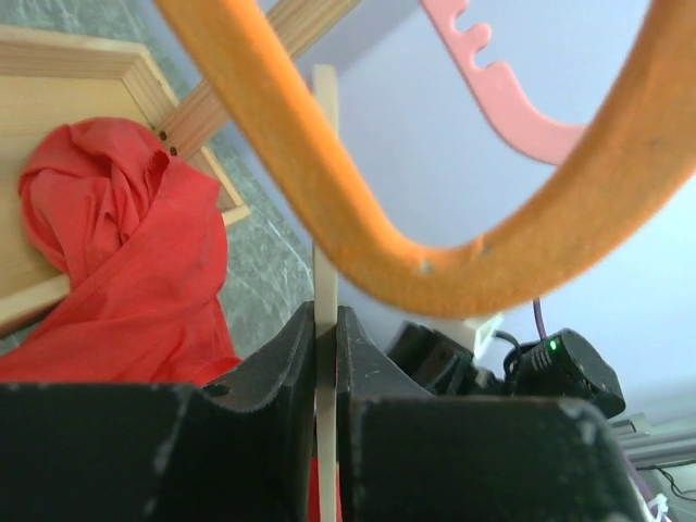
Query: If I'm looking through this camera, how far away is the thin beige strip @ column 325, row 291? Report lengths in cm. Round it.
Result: approximately 12 cm
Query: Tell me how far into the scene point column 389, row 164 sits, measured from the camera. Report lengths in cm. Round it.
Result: approximately 61 cm
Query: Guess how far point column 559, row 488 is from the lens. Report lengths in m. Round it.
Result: approximately 0.03 m
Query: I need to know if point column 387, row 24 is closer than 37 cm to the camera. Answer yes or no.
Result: no
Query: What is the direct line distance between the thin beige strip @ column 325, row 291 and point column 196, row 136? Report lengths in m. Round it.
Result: approximately 0.42 m
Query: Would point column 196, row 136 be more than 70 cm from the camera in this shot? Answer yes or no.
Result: no
